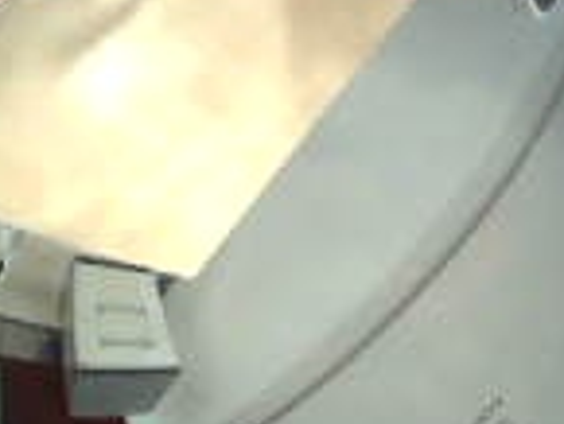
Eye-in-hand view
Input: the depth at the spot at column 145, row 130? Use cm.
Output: approx. 30.2 cm
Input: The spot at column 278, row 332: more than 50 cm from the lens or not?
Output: yep
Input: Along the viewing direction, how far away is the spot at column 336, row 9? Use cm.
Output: approx. 31.2 cm
